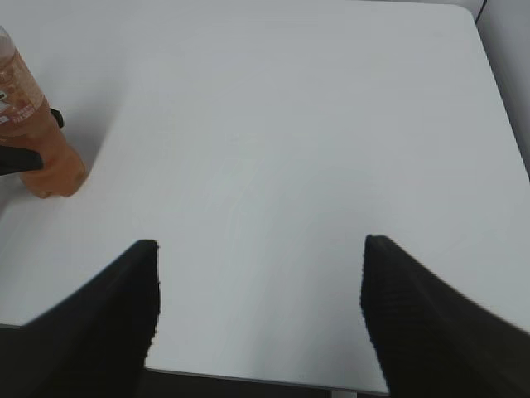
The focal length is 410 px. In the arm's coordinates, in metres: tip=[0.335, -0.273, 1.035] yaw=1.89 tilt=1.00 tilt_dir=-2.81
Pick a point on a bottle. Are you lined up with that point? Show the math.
Bottle: pixel (40, 150)
Where the gripper would land, going straight down: (262, 390)
Error right in the image ≈ -0.217 m
Error up in the image ≈ 0.208 m
Image right, in the arm's axes = (cos(yaw), sin(yaw)) = (cos(1.89), sin(1.89)) = (-0.314, 0.949)
Image up, in the arm's axes = (-sin(yaw), cos(yaw)) = (-0.949, -0.314)
Move = error right * image right + error up * image up = -0.217 * (-0.314, 0.949) + 0.208 * (-0.949, -0.314) = (-0.129, -0.271) m
New position = tip + move = (0.335, -0.273) + (-0.129, -0.271) = (0.206, -0.544) m
Length of the move = sqrt((-0.129)^2 + (-0.271)^2) = 0.300 m
Lined up (within 0.02 m)? 0.300 >= 0.02, so no
